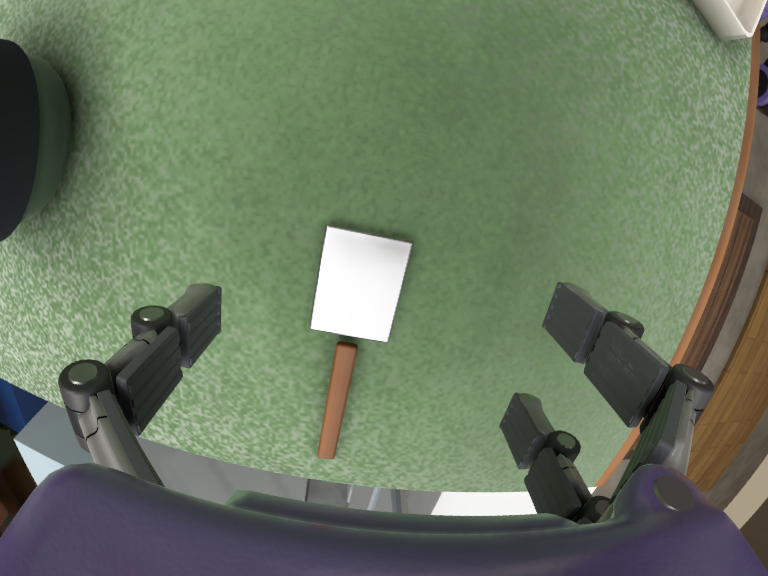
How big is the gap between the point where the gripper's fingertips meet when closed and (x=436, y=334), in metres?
0.07

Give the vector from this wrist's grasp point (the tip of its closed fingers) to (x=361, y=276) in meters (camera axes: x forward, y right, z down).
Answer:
(0.046, -0.010, -0.026)

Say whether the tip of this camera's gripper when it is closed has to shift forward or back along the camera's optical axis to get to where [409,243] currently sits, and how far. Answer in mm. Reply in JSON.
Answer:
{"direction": "forward", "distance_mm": 40}

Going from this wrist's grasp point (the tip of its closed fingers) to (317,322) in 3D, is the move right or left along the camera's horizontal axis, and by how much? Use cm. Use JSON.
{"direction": "left", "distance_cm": 3.5}

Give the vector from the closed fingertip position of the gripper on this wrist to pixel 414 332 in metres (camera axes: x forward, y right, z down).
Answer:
(0.063, 0.019, 0.005)

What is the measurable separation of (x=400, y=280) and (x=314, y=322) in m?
0.05

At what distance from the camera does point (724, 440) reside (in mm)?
1411

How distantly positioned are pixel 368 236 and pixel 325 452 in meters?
0.15

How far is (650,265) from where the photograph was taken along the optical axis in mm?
200

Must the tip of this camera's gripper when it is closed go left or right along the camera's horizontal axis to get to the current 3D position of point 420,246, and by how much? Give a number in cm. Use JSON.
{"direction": "right", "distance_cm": 2.0}

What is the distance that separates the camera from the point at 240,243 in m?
0.19

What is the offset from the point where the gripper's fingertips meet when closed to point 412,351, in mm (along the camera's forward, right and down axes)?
(68, 18, 17)

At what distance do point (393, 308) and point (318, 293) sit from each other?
40 millimetres

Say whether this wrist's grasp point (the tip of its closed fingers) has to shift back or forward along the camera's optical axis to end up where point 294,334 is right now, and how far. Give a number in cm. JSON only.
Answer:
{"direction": "forward", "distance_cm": 6.1}

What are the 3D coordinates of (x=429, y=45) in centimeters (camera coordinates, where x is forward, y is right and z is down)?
(15.4, 2.2, -11.7)

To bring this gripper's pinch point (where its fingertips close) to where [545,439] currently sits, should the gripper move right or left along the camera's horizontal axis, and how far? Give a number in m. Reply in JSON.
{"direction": "right", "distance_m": 0.066}

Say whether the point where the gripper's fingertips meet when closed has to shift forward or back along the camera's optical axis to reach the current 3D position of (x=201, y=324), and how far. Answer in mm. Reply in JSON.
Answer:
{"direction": "back", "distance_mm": 26}

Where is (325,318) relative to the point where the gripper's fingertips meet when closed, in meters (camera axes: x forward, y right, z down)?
(0.054, -0.030, -0.003)

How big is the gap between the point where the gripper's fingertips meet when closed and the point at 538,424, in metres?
0.07

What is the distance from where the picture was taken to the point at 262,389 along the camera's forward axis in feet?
0.72
